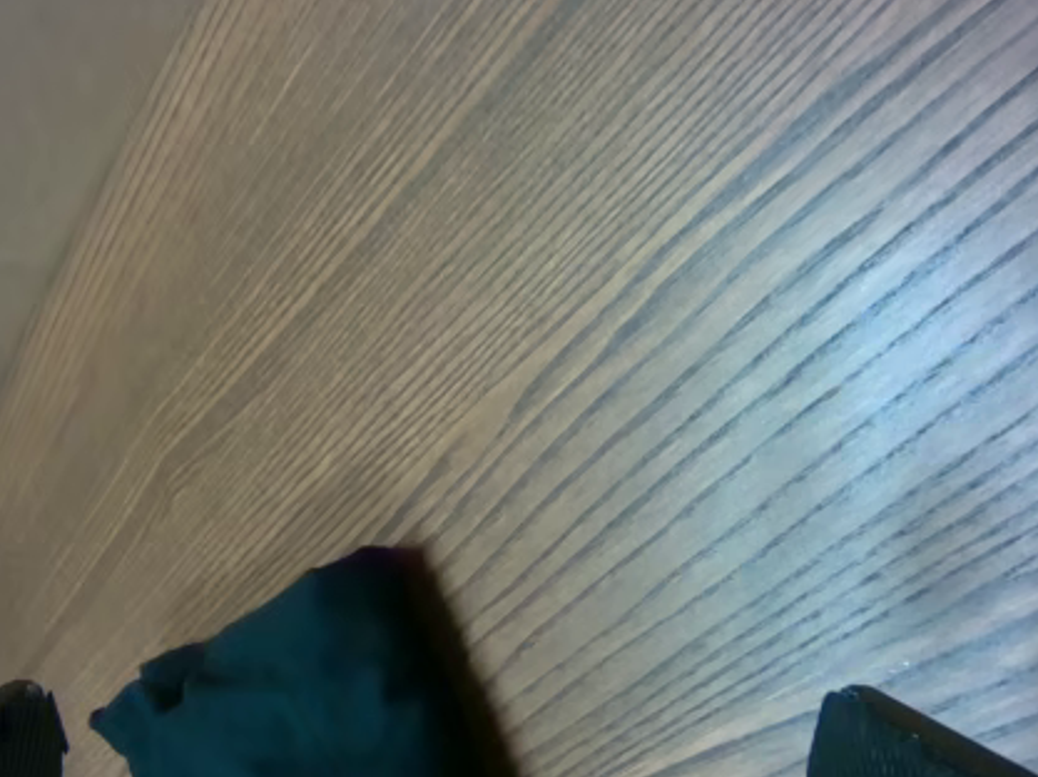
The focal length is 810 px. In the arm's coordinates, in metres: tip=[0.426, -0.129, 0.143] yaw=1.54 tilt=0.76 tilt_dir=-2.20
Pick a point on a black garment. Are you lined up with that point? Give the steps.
Black garment: at (302, 733)
Spot straight below the gripper: (789, 550)
Gap right in the picture ≈ -0.147 m
Gap up in the picture ≈ -0.076 m
Picture right, in the arm's axes = (cos(yaw), sin(yaw)) = (cos(1.54), sin(1.54)) = (0.031, 1.000)
Picture up, in the arm's axes = (-sin(yaw), cos(yaw)) = (-1.000, 0.031)
Move = gap right * picture right + gap up * picture up = -0.147 * (0.031, 1.000) + (-0.076) * (-1.000, 0.031) = (0.071, -0.149) m
Goal = tip + move = (0.426, -0.129) + (0.071, -0.149) = (0.497, -0.278) m
Distance to move = sqrt(0.071^2 + (-0.149)^2) = 0.165 m
Lined up (within 0.02 m)? 0.165 >= 0.02, so no
